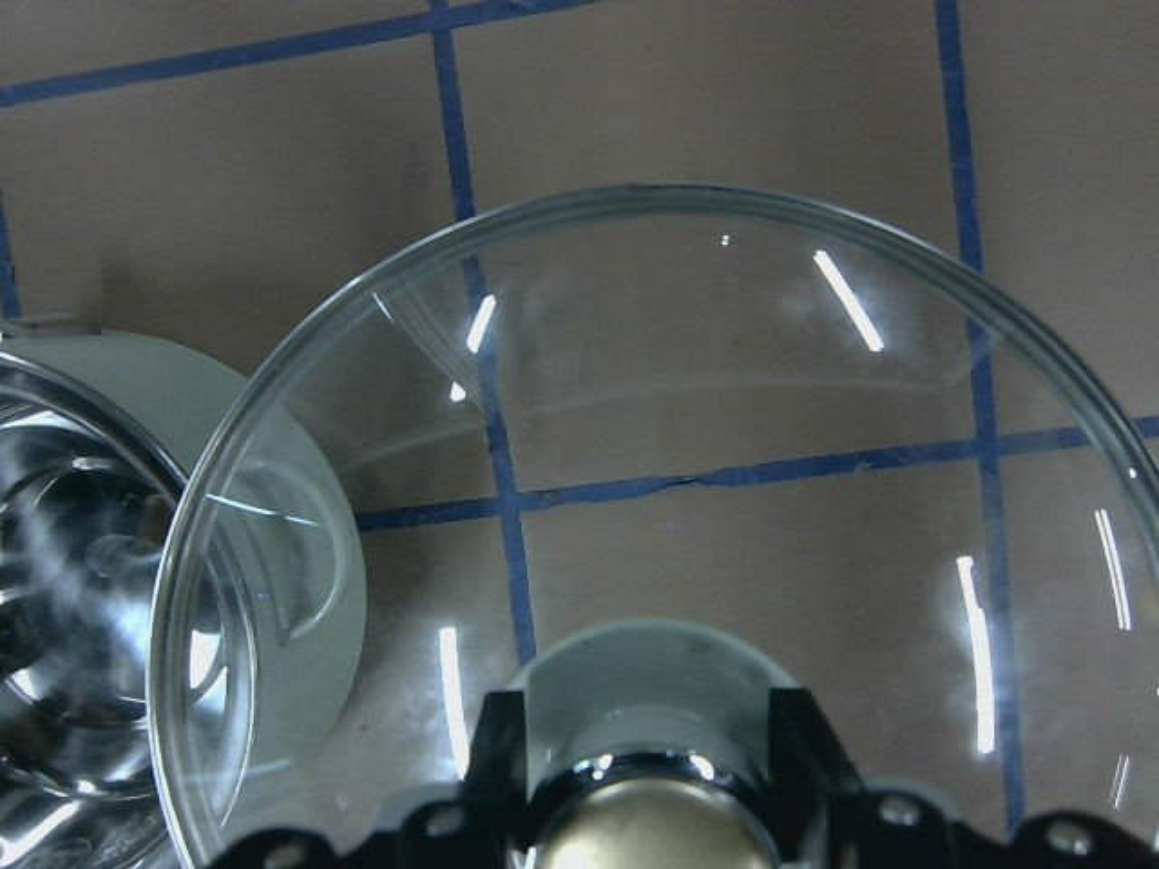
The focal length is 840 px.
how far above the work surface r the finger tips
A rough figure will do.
approximately 26 centimeters

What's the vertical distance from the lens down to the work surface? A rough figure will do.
approximately 41 centimeters

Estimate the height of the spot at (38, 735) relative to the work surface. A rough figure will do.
approximately 5 centimeters

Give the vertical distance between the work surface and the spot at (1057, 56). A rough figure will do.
approximately 0 centimeters

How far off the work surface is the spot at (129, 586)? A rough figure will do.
approximately 4 centimeters

